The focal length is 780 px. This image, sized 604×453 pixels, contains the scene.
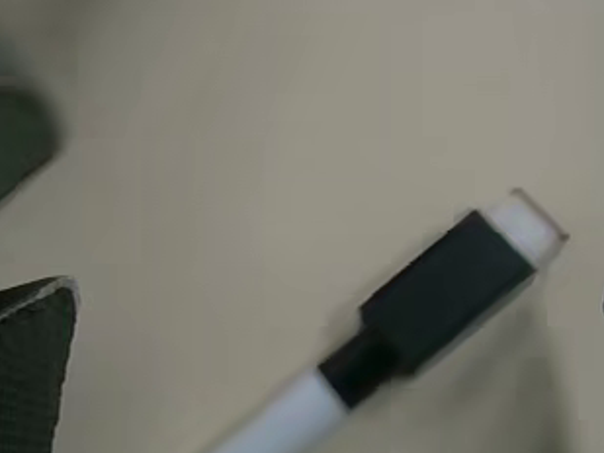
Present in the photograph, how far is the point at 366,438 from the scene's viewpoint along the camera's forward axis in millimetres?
114

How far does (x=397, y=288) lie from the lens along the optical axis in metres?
0.113

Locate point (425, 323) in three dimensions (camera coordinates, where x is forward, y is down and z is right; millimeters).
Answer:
(112, 14, 18)

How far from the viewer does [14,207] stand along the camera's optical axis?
129mm

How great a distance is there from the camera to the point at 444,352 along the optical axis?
11.4cm

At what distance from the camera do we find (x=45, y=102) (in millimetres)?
131

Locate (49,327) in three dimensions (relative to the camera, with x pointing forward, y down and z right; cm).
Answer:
(8.9, 1.2, -2.9)

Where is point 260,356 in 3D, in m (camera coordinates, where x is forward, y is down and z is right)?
(0.117, 0.020, -0.006)

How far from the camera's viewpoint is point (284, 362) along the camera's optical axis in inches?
4.59

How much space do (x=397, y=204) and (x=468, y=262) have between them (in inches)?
0.59

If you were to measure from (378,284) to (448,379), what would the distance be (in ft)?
0.057

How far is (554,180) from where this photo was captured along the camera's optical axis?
118mm

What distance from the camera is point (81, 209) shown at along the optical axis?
12.6 cm

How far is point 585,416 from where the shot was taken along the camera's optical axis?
0.111 m
